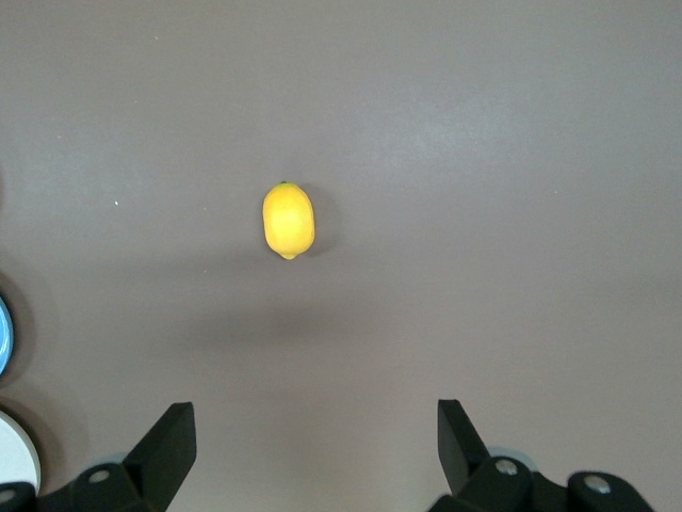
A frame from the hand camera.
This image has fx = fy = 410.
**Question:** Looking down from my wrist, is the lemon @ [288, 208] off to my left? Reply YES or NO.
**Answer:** YES

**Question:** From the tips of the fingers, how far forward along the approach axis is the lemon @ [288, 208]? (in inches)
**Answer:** 12.5

